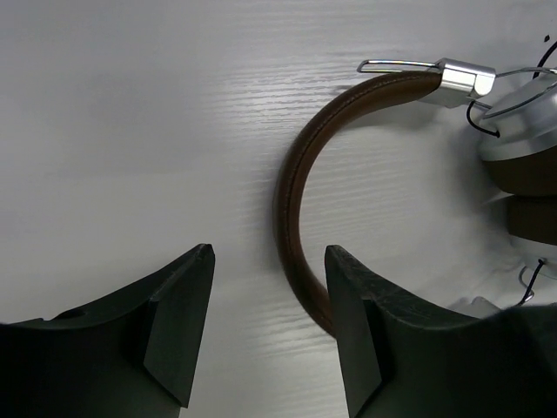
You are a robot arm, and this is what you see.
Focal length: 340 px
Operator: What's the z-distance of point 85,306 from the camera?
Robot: 8.2 cm
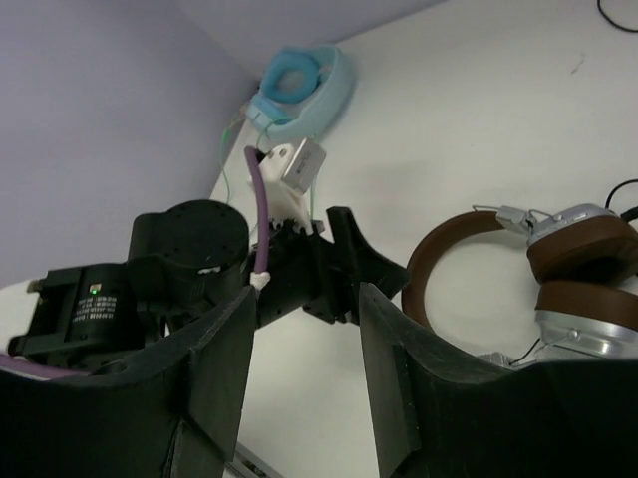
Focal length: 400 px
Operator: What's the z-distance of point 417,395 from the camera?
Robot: 6.2 cm
